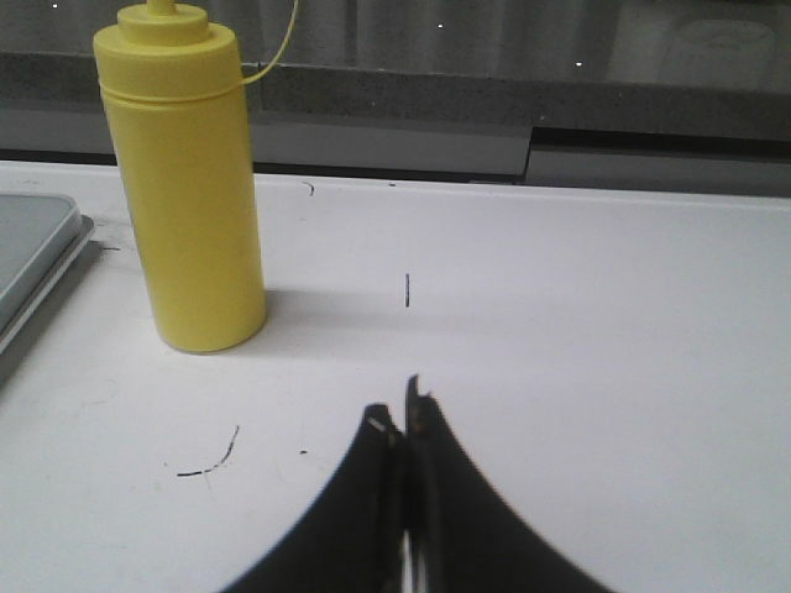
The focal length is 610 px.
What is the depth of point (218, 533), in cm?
25.3
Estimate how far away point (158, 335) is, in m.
0.351
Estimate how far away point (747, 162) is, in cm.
53.0
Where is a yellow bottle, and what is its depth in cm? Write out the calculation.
Location: (168, 64)
Edges: (124, 185), (251, 163)
Size in the image = sqrt((251 - 124)**2 + (185 - 163)**2) = 129 px
Physical size ~ 5.8 cm
Depth = focal length * physical size / size in the image = 610 * 5.8 / 129 = 27.4 cm
